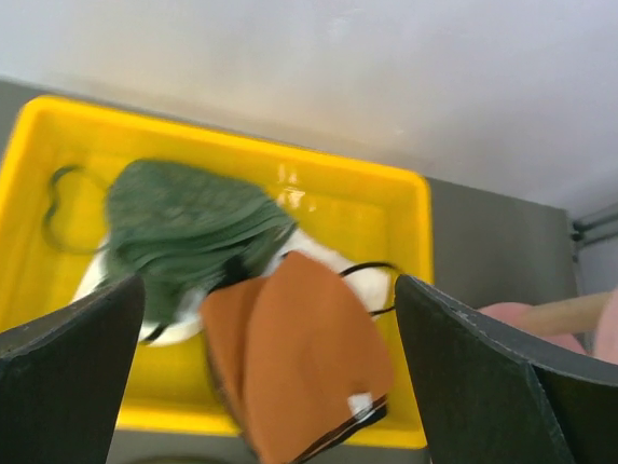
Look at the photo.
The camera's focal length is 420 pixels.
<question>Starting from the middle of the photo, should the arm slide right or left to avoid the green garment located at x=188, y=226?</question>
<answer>Right</answer>
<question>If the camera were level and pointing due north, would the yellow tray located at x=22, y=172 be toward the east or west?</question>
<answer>West</answer>
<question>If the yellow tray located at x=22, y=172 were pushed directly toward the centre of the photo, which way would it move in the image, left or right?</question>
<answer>Right</answer>
